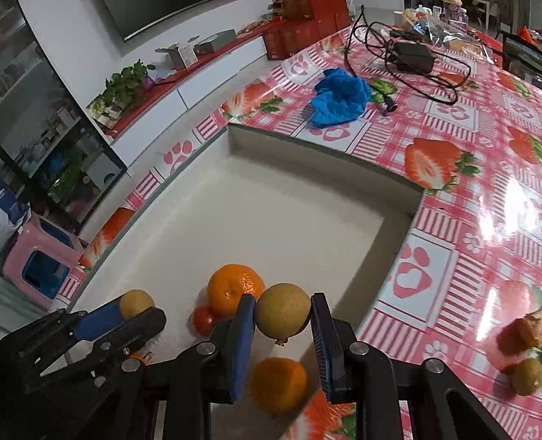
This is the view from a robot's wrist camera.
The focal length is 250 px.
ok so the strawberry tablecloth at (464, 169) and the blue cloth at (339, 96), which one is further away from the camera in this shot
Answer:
the blue cloth
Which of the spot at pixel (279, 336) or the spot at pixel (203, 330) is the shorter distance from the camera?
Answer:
the spot at pixel (279, 336)
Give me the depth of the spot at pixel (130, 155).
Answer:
128.3 cm
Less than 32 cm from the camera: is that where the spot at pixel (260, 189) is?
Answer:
yes
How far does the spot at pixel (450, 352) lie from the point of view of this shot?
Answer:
11.5 cm
